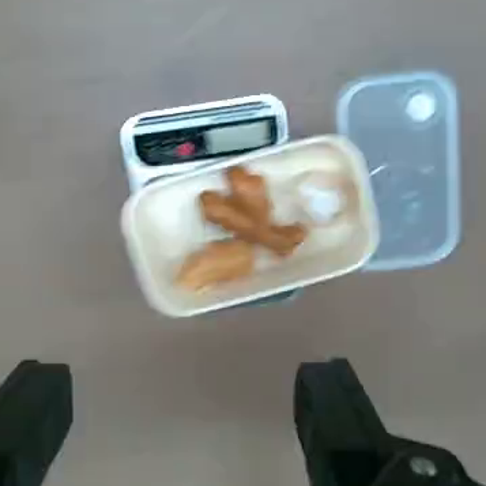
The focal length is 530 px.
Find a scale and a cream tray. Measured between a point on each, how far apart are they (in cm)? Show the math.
Scale: at (202, 132), depth ≈ 48.7 cm
Cream tray: at (155, 233), depth ≈ 47.0 cm
Gap across the image ≈ 10.1 cm
Depth gap = 48.7 - 47.0 = 1.7 cm
Total distance = sqrt(gap across the image^2 + depth gap^2) = sqrt(10.1^2 + 1.7^2) = 10.2 cm
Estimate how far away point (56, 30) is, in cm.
48.1
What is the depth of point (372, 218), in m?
0.43
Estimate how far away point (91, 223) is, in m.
0.53
